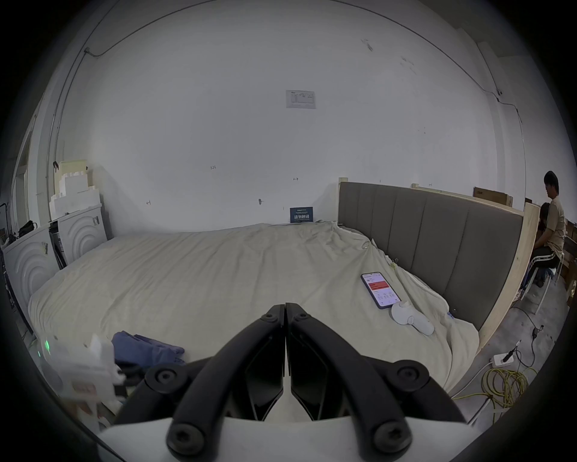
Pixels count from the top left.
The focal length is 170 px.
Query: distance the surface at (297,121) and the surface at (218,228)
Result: 1.005m
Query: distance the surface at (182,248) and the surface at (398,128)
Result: 1.932m
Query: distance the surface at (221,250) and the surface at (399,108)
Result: 1.885m
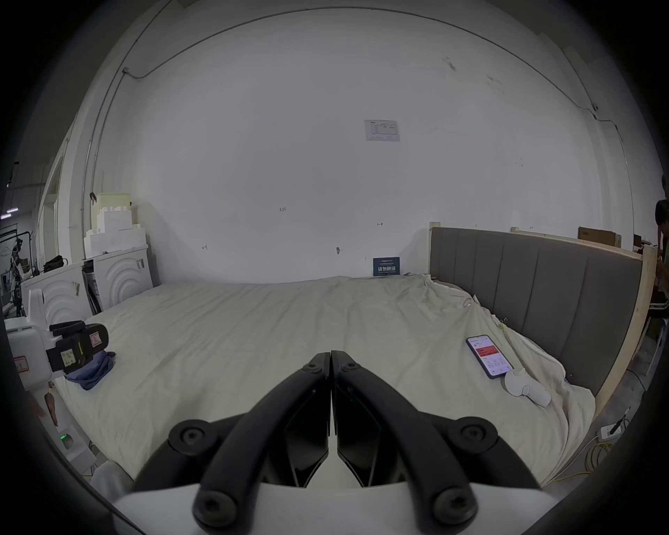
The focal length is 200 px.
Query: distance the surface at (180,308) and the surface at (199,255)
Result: 0.629m
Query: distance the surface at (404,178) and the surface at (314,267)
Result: 0.822m
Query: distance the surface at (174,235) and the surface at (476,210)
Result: 2.309m
